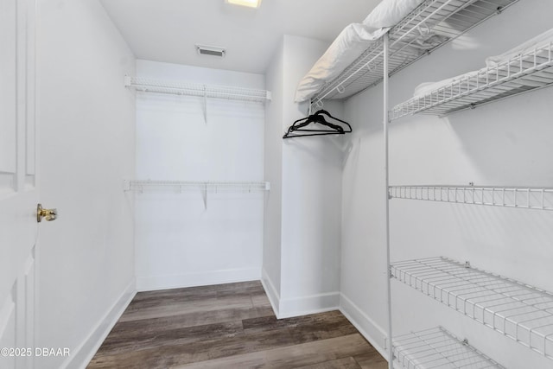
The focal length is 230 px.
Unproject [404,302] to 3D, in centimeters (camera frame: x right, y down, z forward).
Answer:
(79, 72, 142)

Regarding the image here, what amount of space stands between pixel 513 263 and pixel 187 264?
8.38 feet

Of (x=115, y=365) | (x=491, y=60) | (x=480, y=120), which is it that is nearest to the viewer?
(x=491, y=60)

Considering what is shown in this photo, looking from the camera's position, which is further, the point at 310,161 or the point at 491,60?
the point at 310,161

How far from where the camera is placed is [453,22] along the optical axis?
1032 mm

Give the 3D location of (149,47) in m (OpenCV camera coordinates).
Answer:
(-1.20, -1.29, 2.16)

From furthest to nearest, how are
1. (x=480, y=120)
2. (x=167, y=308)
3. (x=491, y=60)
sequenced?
(x=167, y=308)
(x=480, y=120)
(x=491, y=60)

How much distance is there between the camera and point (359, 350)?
62.9 inches

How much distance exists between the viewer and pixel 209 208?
2.56 meters

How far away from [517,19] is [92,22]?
2.28 meters

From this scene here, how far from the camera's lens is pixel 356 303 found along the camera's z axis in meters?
1.87

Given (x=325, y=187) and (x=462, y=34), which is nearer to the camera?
(x=462, y=34)

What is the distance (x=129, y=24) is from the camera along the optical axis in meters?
1.86

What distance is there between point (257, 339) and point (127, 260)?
1419 mm

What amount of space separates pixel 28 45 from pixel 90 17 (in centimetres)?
94

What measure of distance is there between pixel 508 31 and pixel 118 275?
2863 mm

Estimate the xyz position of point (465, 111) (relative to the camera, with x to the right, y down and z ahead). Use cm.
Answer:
(88, -34, 108)

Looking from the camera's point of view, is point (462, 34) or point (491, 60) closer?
point (491, 60)

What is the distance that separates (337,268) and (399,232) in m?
0.81

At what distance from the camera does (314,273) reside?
6.68 feet

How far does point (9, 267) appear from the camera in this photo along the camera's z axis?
0.71 meters

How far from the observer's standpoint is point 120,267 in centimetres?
200

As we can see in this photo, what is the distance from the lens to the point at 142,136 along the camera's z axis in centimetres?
238
